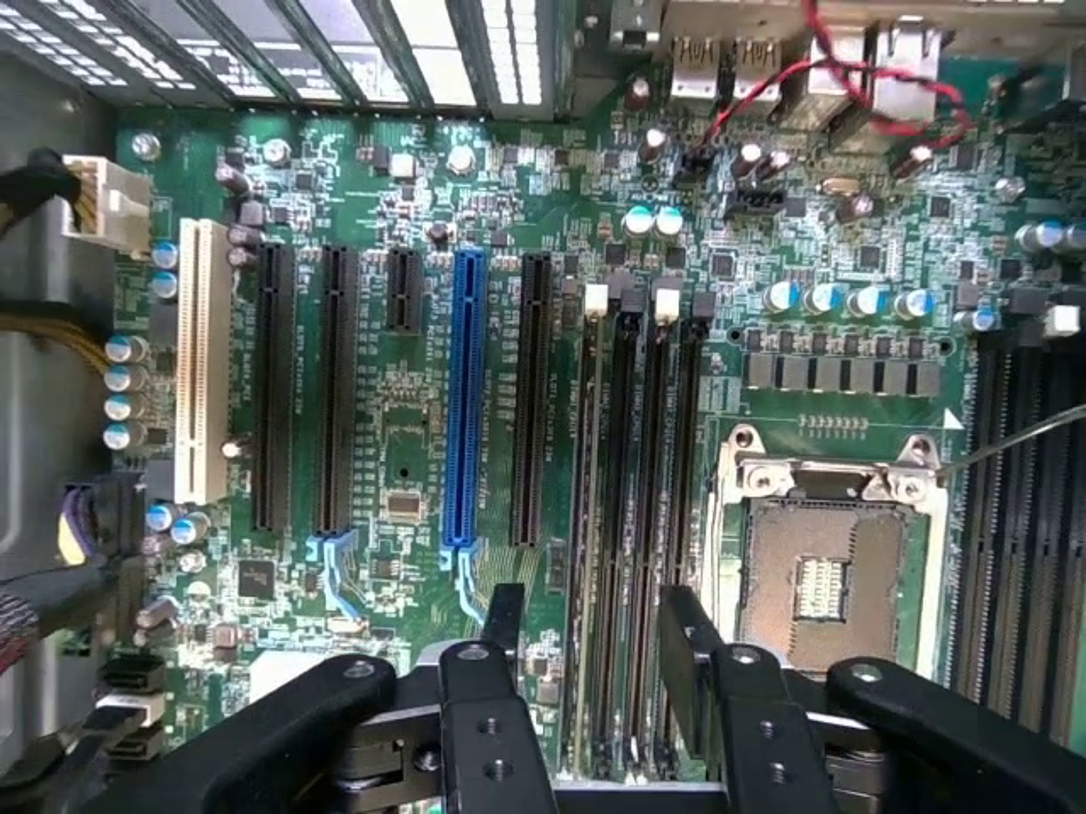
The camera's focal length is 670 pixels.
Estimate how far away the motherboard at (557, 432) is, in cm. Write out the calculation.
True size ≈ 27.6 cm
Endpoints: (116, 455), (974, 411)
Apparent size = sqrt((974 - 116)^2 + (455 - 411)^2) = 859 px
Depth = focal length * true size / apparent size = 670 * 27.6 / 859 = 21.5 cm
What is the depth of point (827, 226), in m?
0.208
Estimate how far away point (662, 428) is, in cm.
20.9
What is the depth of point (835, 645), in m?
0.213
